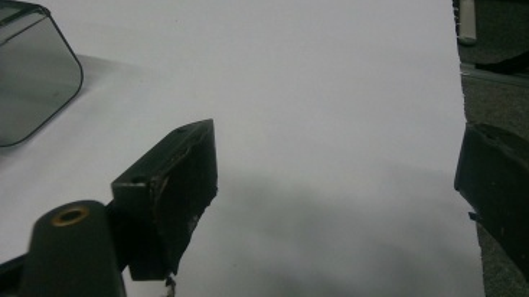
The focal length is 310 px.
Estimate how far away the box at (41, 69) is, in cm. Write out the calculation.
True size: about 6.1 cm
Edges: (41, 6), (41, 126)
Apparent size = 126 - 6 = 120 px
Depth = focal length * true size / apparent size = 310 * 6.1 / 120 = 15.8 cm
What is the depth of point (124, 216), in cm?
6.5
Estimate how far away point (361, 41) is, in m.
0.223
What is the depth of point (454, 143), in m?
0.159
